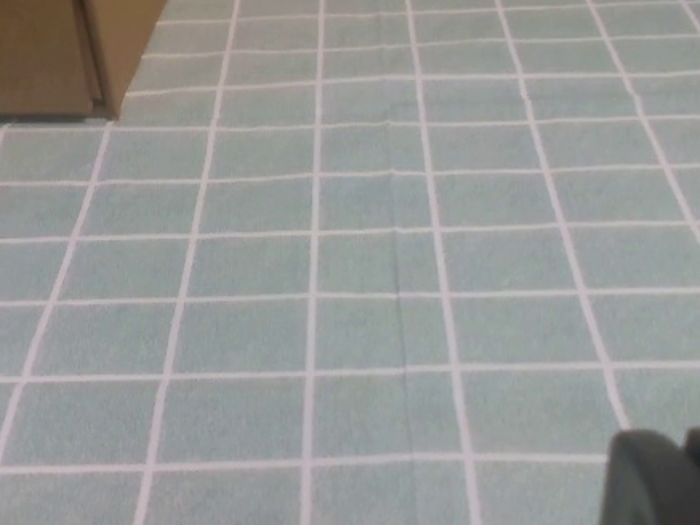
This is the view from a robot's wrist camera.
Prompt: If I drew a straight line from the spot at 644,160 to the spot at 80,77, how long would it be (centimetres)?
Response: I'd say 24.4 cm.

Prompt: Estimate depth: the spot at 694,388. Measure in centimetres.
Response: Roughly 30.3 cm.

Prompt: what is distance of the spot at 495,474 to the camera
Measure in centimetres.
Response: I'd say 27.7 cm.

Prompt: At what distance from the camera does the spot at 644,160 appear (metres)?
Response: Maybe 0.407 m.

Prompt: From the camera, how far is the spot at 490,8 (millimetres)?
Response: It's about 530 mm away.

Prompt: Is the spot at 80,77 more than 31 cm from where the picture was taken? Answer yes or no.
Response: yes

